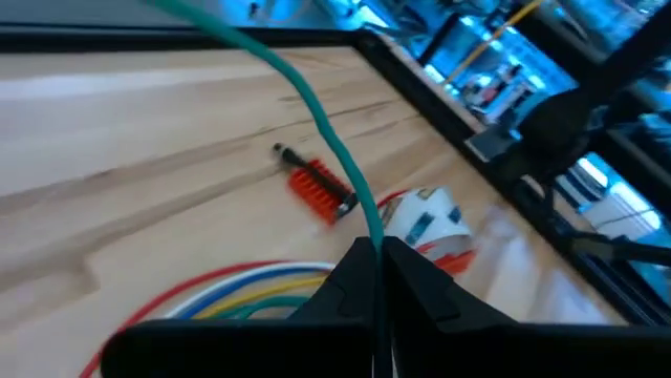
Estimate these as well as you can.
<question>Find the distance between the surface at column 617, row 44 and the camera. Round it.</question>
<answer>77 cm</answer>
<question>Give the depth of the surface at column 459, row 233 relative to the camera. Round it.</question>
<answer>29 cm</answer>
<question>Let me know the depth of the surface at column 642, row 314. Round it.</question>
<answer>50 cm</answer>
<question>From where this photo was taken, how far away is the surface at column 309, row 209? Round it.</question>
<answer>34 cm</answer>
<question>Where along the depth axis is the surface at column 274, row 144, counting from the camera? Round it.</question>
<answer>37 cm</answer>
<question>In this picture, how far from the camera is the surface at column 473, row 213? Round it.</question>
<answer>48 cm</answer>
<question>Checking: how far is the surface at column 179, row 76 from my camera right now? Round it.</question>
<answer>37 cm</answer>
